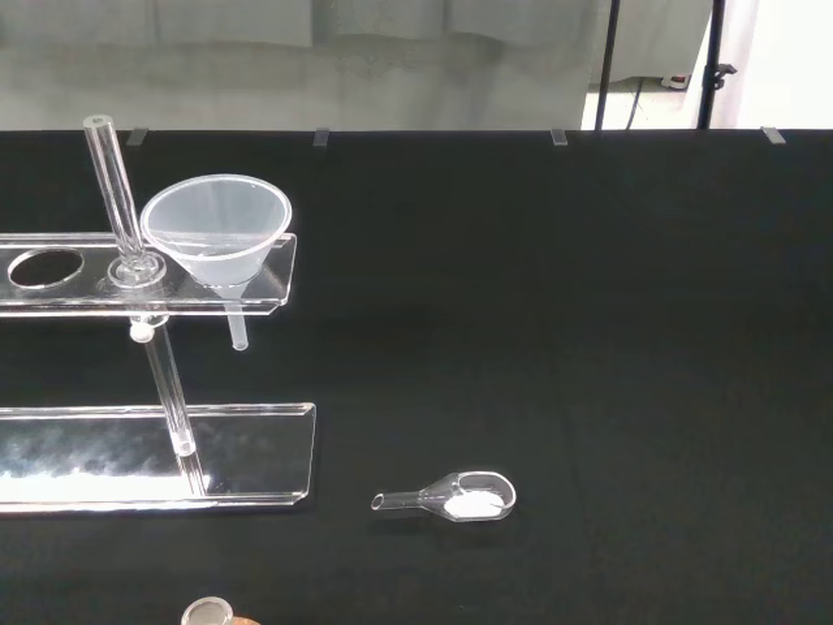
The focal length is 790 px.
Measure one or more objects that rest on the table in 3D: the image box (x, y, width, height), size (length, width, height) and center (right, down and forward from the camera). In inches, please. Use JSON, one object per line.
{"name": "clear plastic scoop", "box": [371, 471, 146, 51], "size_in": [4.2, 1.2, 0.6], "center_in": [0.8, 5.6, 23.5]}

